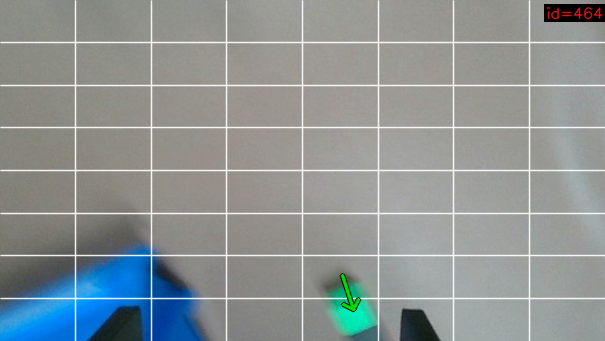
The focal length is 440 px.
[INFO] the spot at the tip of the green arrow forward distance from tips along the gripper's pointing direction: 31.7 centimeters
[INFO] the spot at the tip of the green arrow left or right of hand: right
